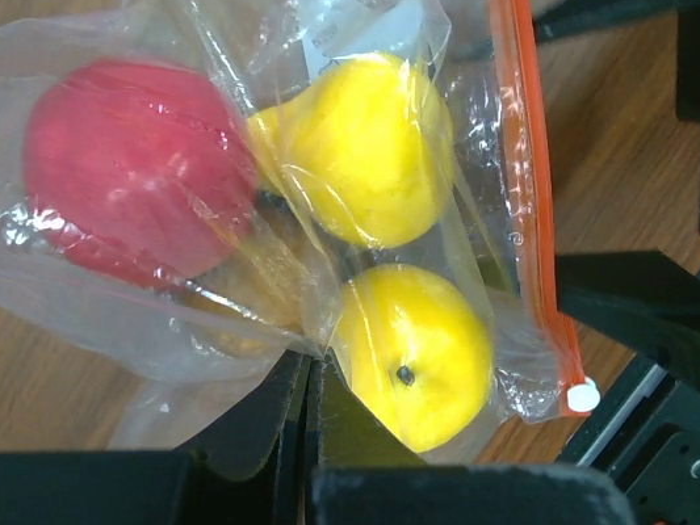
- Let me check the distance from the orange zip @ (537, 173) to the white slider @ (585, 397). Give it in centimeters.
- 11.1 cm
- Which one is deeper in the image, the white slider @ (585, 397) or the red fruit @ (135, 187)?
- the white slider
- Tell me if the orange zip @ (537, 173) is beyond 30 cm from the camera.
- no
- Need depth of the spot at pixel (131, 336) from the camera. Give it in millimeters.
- 228 mm
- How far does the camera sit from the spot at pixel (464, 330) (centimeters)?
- 19.6 cm
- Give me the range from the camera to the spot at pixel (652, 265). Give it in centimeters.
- 19.0 cm
